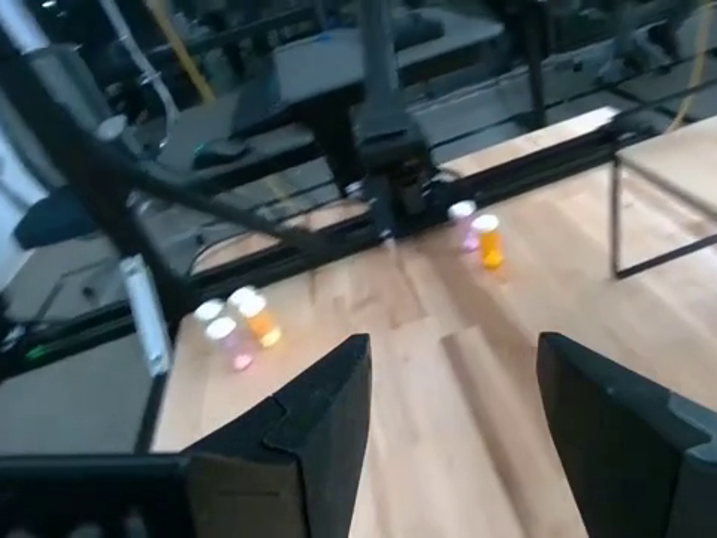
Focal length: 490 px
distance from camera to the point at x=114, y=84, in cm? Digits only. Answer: 312.6
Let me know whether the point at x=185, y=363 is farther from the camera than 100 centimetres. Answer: No
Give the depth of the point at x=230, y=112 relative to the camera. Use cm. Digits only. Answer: 127.2
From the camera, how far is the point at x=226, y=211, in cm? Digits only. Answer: 64.1
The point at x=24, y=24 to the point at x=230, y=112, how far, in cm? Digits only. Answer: 256.3
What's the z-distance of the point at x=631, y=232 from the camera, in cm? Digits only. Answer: 54.3
